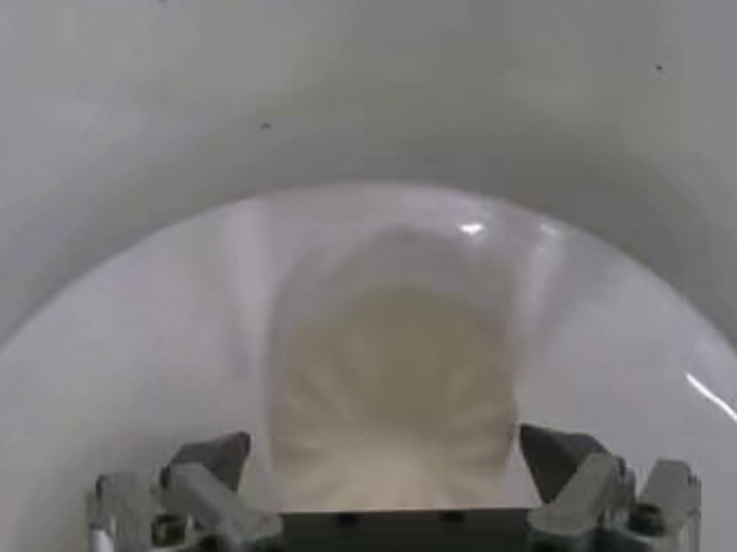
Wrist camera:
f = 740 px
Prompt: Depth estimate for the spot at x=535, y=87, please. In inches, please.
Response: approximately 11.1 in

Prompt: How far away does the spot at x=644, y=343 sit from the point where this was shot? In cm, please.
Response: approximately 25.2 cm

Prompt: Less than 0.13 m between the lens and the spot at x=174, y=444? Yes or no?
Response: no

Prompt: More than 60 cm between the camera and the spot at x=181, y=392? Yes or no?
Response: no

